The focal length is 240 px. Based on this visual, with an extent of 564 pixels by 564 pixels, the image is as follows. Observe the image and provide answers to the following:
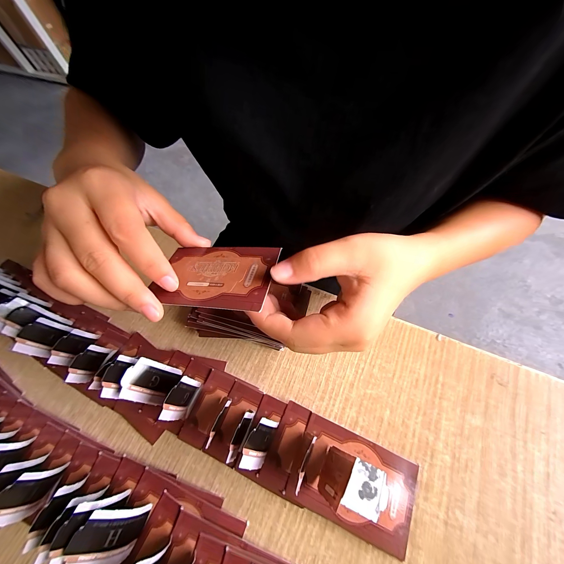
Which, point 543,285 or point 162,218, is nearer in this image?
point 162,218

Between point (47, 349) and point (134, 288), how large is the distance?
0.15 metres

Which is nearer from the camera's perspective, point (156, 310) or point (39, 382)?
point (156, 310)

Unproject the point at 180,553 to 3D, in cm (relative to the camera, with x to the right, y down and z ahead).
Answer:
(-6.6, 17.6, 15.5)

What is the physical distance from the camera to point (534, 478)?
0.17m

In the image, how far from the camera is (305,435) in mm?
180

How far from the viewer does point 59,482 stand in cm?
17.9

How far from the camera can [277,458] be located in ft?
0.58

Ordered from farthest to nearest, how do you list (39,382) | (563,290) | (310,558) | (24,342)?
(563,290)
(39,382)
(24,342)
(310,558)

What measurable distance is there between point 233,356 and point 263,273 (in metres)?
0.11

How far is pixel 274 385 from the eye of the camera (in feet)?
0.68

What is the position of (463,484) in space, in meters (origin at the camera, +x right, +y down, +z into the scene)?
(0.127, 0.142, 0.168)

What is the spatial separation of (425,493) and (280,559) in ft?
0.35

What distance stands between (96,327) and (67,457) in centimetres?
10.5

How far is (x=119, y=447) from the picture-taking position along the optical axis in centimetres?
19.4

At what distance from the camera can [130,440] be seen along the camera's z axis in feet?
0.64

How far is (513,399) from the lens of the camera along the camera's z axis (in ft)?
0.62

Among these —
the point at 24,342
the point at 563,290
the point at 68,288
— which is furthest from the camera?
the point at 563,290

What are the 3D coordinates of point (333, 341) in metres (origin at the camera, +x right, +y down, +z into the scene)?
(0.029, 0.034, 0.136)

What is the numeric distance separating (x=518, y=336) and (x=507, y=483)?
110.2 centimetres

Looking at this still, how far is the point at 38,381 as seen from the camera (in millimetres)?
224

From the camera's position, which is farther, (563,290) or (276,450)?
(563,290)

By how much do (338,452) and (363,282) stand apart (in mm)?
122
